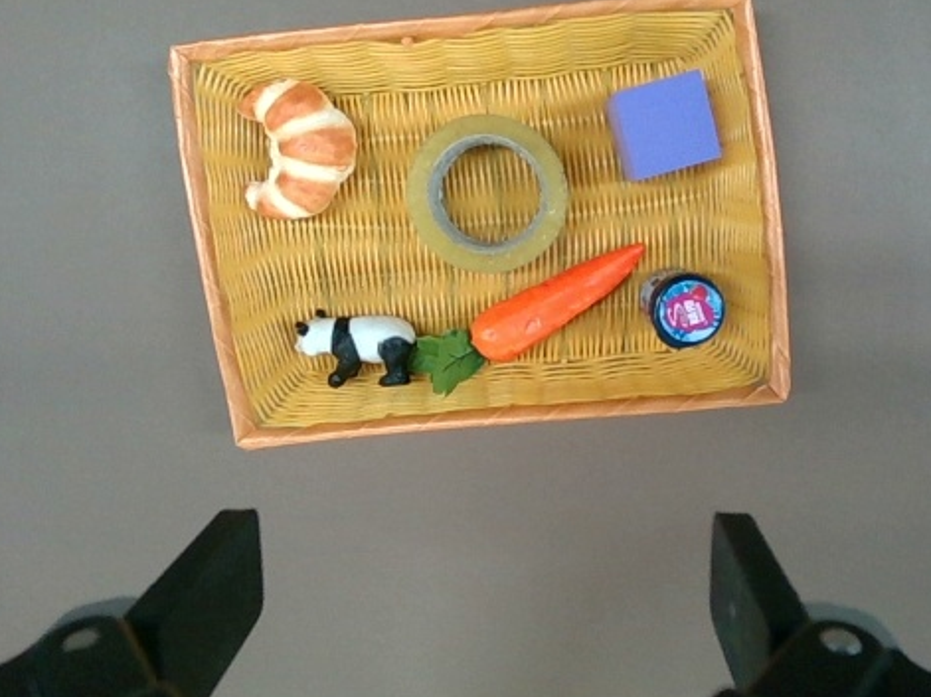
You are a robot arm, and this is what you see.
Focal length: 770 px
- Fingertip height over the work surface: 0.424 m
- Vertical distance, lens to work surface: 0.582 m
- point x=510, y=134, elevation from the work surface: 0.050 m
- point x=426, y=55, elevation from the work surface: 0.037 m
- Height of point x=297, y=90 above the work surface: 0.040 m
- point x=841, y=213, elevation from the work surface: 0.000 m
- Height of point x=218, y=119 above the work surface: 0.037 m
